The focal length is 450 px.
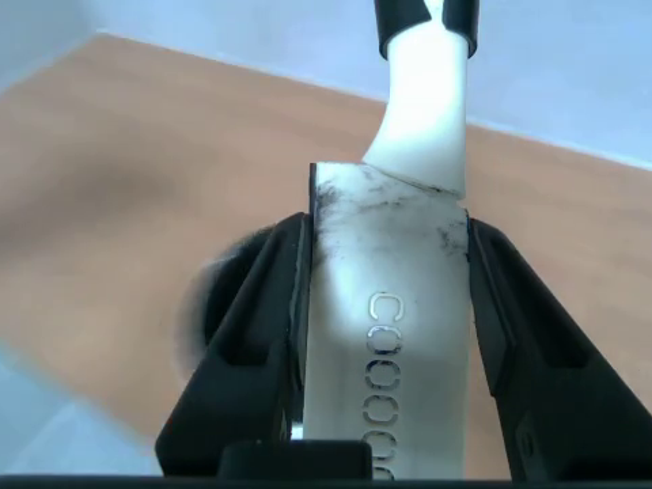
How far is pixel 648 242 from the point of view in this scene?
52.0cm

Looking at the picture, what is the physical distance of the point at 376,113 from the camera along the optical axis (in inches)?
29.85

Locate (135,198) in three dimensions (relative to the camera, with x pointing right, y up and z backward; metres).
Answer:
(-0.293, 0.070, -0.704)

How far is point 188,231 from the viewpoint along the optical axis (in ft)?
2.090

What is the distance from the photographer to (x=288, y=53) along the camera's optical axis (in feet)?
2.594

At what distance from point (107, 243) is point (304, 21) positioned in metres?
0.459

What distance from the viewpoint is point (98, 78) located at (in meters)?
1.005

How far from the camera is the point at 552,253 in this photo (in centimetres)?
52.5

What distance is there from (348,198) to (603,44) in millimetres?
526

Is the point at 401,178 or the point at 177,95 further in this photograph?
the point at 177,95

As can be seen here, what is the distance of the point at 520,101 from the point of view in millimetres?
600

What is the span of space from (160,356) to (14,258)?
0.310 meters

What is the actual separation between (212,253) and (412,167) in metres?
0.497

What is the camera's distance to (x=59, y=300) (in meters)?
0.582

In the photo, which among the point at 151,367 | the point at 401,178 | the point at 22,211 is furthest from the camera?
the point at 22,211

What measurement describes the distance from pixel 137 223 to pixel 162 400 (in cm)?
29.1

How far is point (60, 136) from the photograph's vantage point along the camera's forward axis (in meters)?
0.865

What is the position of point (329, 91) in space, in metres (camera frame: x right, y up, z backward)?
(0.007, 0.283, -0.820)

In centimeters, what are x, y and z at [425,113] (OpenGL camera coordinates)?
(3.1, 4.1, -13.8)

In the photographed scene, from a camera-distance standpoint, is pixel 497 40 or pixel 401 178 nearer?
pixel 401 178

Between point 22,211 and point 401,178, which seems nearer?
point 401,178

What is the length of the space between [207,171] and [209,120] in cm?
15.5

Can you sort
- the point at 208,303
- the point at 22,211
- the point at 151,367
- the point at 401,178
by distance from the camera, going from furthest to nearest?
the point at 22,211, the point at 151,367, the point at 208,303, the point at 401,178
